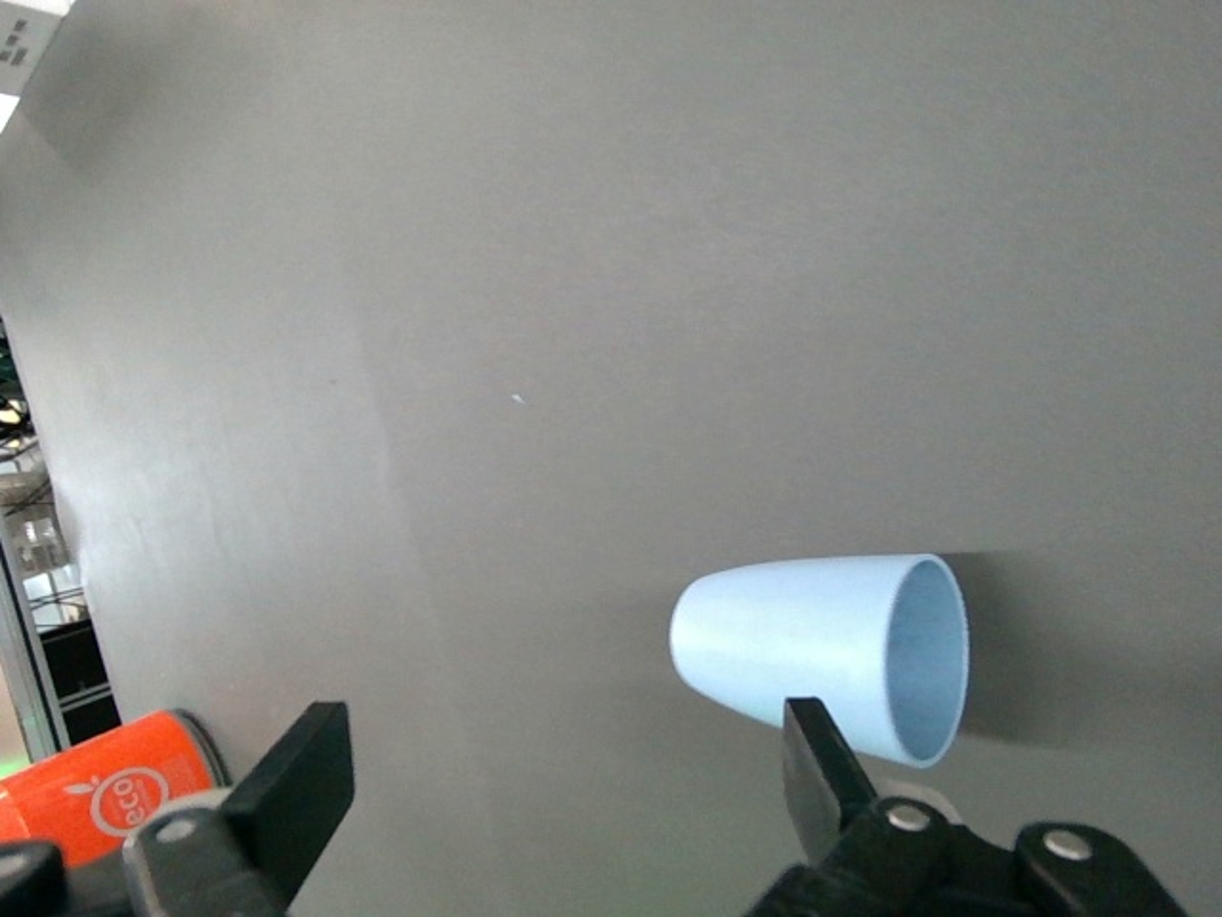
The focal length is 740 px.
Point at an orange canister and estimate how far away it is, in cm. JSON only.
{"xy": [90, 793], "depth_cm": 73.0}
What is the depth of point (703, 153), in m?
0.34
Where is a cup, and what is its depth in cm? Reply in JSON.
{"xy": [863, 635], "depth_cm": 25.6}
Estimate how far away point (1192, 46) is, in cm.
23.0
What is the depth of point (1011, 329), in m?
0.27
